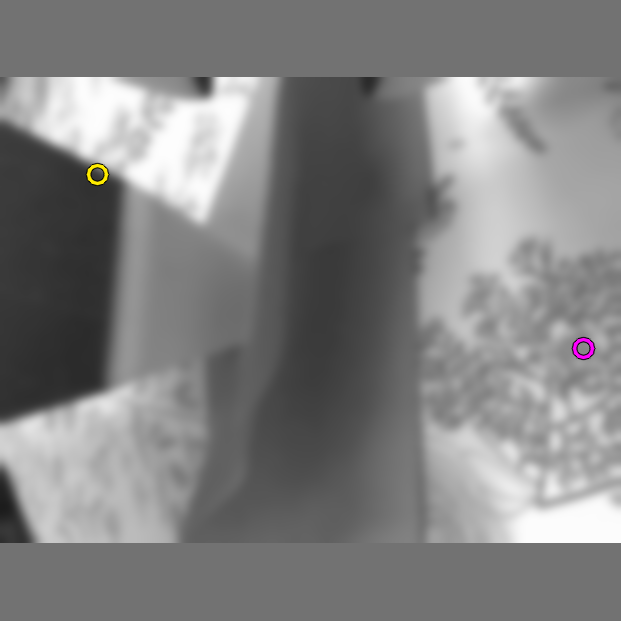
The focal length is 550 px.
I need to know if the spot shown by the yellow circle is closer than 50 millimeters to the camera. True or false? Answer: false
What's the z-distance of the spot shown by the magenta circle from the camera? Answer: 94 millimeters
